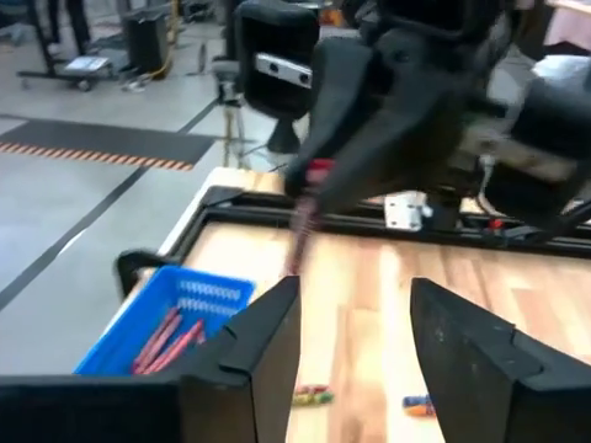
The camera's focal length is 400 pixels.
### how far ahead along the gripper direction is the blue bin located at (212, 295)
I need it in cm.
30.3 cm along the approach axis.

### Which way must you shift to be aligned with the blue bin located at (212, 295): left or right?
Left, that's it.

